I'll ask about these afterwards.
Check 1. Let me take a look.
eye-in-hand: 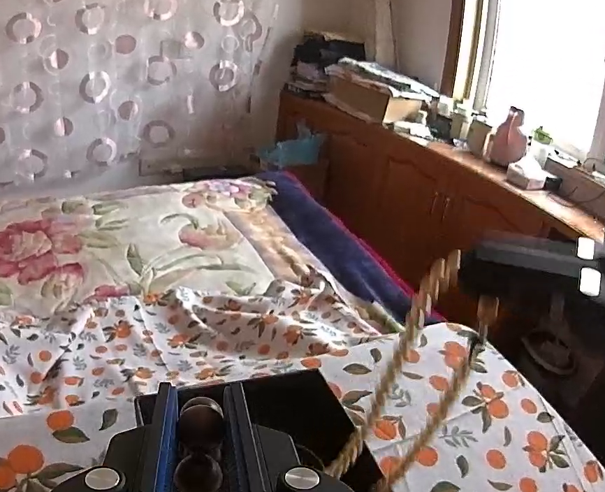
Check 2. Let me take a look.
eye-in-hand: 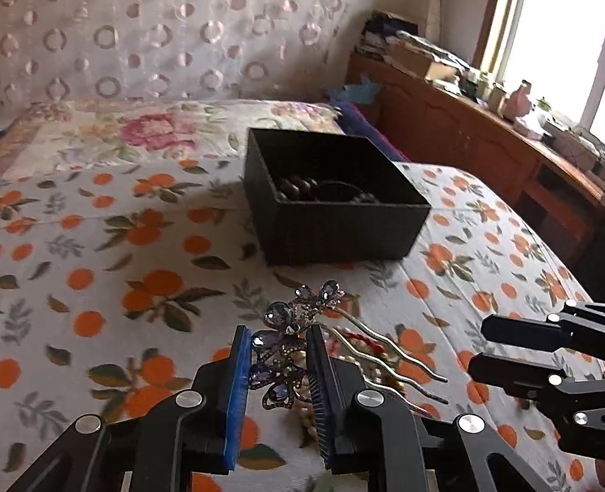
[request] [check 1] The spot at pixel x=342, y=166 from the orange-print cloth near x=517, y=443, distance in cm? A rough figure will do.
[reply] 168
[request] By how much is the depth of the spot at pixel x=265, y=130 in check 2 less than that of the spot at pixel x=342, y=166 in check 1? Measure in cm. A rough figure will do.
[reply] 163
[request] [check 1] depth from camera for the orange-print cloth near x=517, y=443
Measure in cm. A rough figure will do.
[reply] 33
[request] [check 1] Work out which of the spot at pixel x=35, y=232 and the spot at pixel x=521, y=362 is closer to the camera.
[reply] spot at pixel x=35, y=232
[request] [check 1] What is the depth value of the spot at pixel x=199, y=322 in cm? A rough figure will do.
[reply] 77
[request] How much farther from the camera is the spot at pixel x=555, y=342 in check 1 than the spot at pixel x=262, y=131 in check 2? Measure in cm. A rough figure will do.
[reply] 120
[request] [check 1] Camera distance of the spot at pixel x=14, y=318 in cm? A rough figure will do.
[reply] 69
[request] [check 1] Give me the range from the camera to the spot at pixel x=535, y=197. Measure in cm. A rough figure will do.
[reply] 127
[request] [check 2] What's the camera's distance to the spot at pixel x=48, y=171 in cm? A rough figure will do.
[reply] 68
